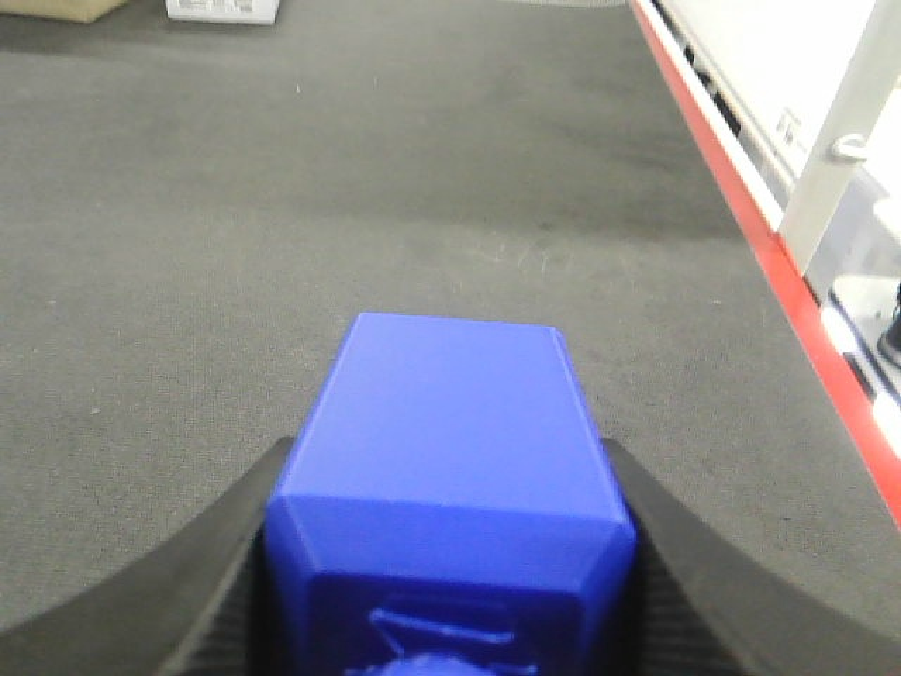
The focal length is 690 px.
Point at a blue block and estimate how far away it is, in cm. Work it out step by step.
Pixel: (448, 521)
Edge pixels: (273, 495), (620, 495)
Size in the image = 620 - 273 = 347 px
True size: about 4.5 cm
Depth = focal length * true size / size in the image = 690 * 4.5 / 347 = 8.9 cm
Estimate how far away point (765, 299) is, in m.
0.571
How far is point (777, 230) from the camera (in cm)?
66.8
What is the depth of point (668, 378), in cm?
48.7
